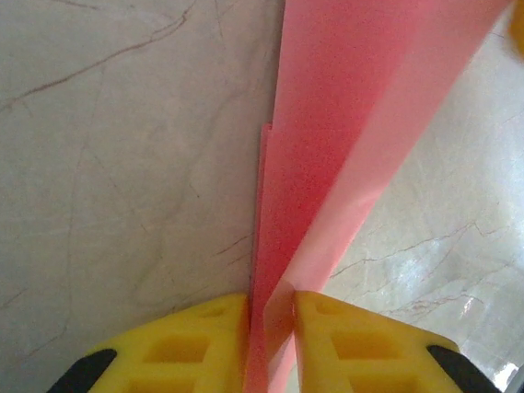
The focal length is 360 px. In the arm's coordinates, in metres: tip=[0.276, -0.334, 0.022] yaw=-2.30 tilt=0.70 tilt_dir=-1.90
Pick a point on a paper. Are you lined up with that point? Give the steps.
Paper: at (345, 89)
Spot straight below the gripper: (268, 309)
Offset right in the image: about 0.023 m
Offset up in the image: about 0.055 m
Image right, in the arm's axes = (cos(yaw), sin(yaw)) = (cos(-2.30), sin(-2.30)) = (-0.666, -0.746)
Image up, in the arm's axes = (-sin(yaw), cos(yaw)) = (0.746, -0.666)
Move = offset right * image right + offset up * image up = 0.023 * (-0.666, -0.746) + 0.055 * (0.746, -0.666) = (0.026, -0.054) m
New position = tip + move = (0.276, -0.334) + (0.026, -0.054) = (0.302, -0.388) m
Distance to move = sqrt(0.026^2 + (-0.054)^2) = 0.060 m
Lined up (within 0.02 m)? 0.060 >= 0.02, so no
